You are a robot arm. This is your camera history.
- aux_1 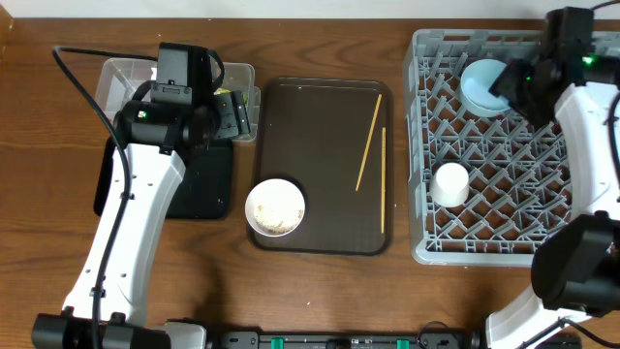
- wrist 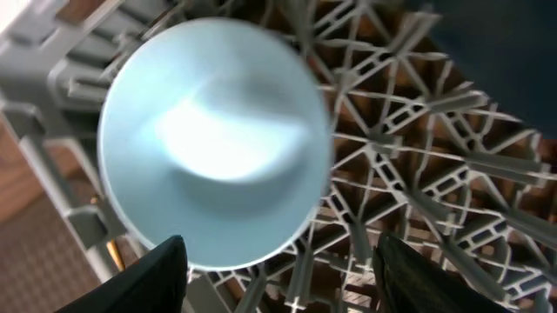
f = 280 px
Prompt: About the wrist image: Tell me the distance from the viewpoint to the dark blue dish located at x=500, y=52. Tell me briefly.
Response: 0.135 metres or so.

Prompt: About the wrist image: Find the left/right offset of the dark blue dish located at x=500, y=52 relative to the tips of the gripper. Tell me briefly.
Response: Around 0.108 metres right.

